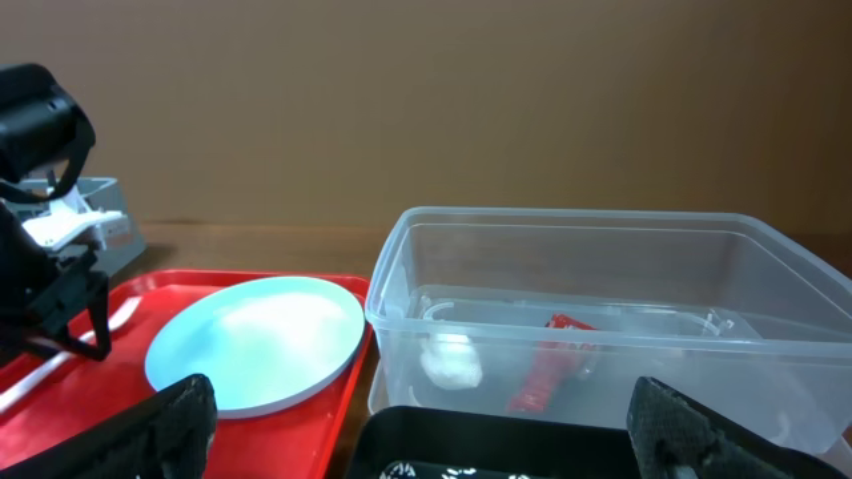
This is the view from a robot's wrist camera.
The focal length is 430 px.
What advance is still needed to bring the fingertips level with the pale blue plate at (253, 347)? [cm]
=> 23.7 cm
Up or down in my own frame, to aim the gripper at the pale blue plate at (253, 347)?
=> down
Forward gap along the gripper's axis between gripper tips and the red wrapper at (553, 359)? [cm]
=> 13.4 cm
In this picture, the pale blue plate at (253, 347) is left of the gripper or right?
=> left
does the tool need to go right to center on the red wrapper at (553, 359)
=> yes
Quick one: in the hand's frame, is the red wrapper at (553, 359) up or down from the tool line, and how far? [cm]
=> down: 10.3 cm
